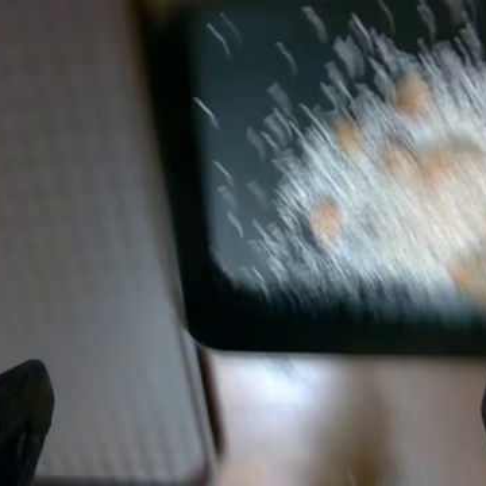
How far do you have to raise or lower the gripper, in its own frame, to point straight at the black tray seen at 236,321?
The gripper should go 8.6 cm down.
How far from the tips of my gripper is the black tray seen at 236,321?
It measures 17.6 cm.
